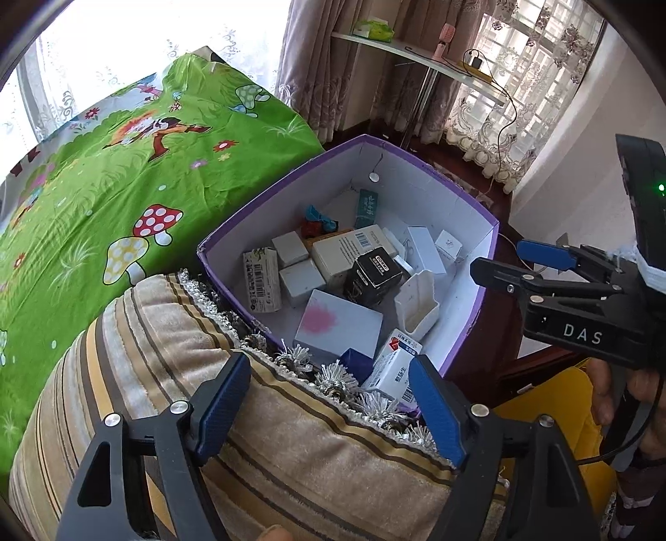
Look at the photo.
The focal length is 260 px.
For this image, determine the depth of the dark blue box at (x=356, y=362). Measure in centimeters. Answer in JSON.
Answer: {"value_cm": 25.4}
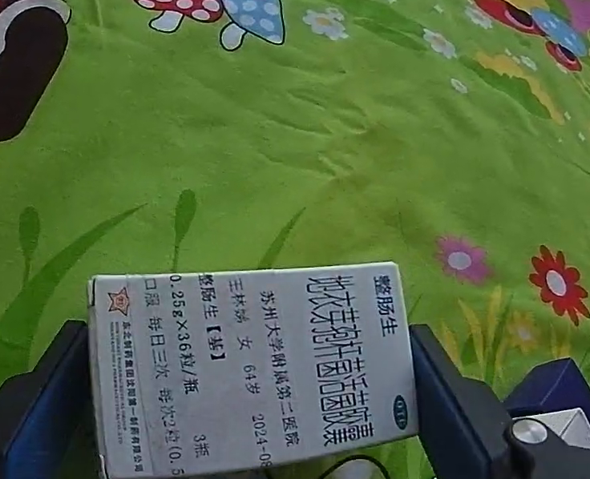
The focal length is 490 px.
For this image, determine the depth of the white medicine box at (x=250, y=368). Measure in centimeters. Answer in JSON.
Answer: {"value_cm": 9.3}
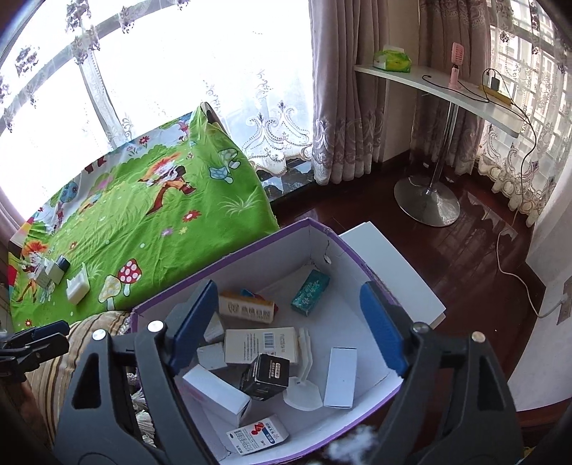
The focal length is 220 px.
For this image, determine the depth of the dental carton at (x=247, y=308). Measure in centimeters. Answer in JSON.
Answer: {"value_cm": 30.5}
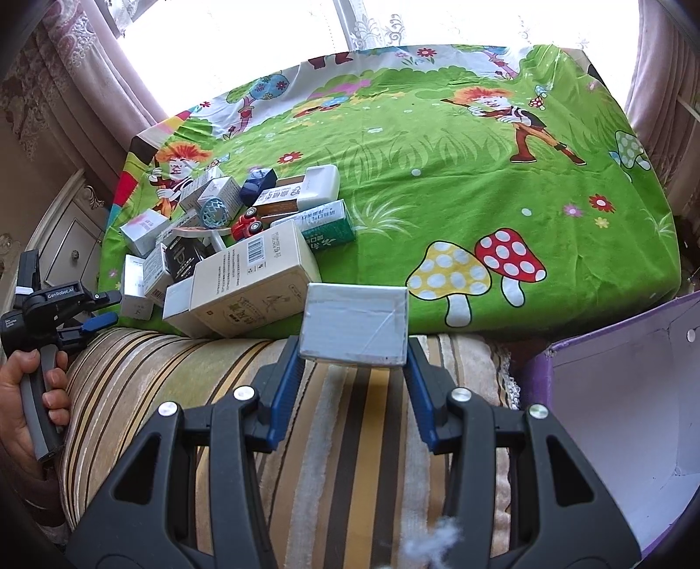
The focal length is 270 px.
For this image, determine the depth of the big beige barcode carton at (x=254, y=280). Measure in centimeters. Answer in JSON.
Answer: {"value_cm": 17.1}
